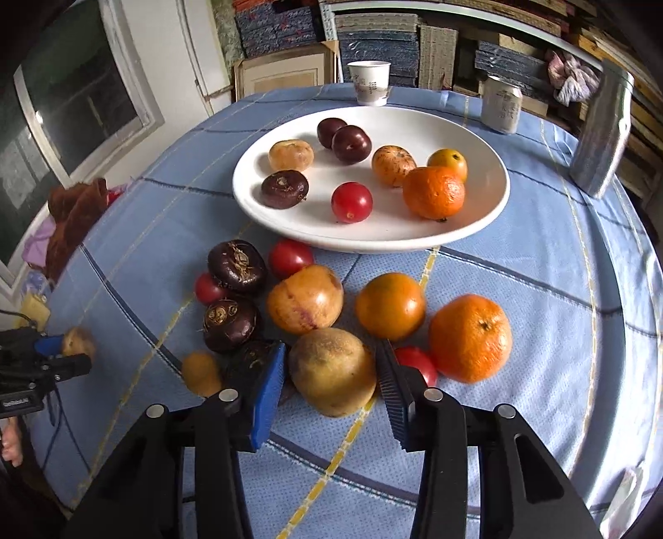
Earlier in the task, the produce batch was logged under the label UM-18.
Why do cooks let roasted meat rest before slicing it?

Resting helps the meat hold on to its juices when it is cut.

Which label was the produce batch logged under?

UM-18

The white plate at 477,224 — depth, in cm?

14

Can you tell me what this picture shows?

A two-fingered gripper reaches toward a pile of round produce on a cloth-covered table, with more produce on an oval plate behind it.

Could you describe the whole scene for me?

A table covered in a blue cloth with yellow and dark lines holds a white oval plate of round fruits and vegetables, with more of them piled in front between dark gripper fingers. A paper cup, a can and a silvery cylinder stand around the plate. Behind the table are shelves stacked with flat materials, and a window is on the left.

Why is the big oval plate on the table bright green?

The oval plate is actually white, not green.

